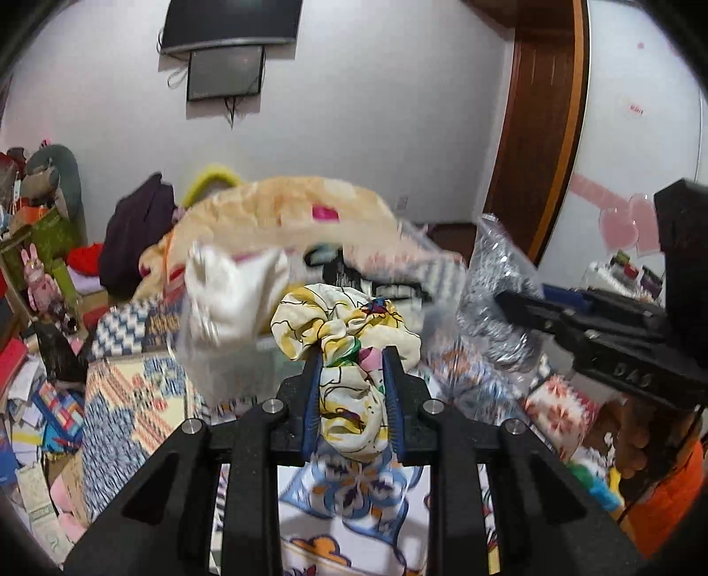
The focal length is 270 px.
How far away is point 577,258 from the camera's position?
999 millimetres

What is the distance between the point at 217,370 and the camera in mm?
166

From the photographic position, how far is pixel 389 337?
133 millimetres

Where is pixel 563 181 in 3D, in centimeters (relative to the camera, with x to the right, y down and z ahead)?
(100.5, -50.5, 95.4)

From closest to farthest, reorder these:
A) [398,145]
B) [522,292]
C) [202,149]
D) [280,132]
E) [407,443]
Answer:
1. [407,443]
2. [522,292]
3. [202,149]
4. [280,132]
5. [398,145]

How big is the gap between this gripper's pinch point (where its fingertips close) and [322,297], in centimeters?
3.5

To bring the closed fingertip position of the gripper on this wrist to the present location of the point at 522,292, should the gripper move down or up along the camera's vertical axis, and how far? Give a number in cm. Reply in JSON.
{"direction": "up", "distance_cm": 3.1}

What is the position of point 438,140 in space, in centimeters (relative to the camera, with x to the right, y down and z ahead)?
(61.5, -107.5, 173.5)

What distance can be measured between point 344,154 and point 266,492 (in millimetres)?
1739

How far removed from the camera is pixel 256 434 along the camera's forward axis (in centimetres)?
6.4

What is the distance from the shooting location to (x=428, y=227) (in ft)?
5.331

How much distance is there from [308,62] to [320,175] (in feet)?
2.363

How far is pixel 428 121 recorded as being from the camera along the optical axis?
1611mm

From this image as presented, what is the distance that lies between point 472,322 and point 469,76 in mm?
2239

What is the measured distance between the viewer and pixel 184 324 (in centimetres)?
16.6

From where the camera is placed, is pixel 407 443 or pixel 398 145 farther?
pixel 398 145

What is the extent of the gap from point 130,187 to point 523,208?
2.719 metres

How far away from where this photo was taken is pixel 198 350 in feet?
0.502

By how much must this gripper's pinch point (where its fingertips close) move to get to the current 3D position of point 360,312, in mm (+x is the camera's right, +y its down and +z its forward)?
(3, -21, 10)

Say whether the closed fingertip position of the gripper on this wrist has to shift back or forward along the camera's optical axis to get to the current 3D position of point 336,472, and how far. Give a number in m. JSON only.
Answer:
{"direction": "forward", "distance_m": 0.037}

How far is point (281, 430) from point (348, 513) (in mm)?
137

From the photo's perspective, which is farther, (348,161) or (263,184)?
(348,161)

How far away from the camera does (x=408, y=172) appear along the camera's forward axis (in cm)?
180.9

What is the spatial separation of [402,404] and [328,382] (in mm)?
41

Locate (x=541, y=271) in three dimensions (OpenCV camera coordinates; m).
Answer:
(1.012, -0.081, 1.225)

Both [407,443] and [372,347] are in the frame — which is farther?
[372,347]

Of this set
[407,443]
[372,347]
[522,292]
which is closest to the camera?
[407,443]
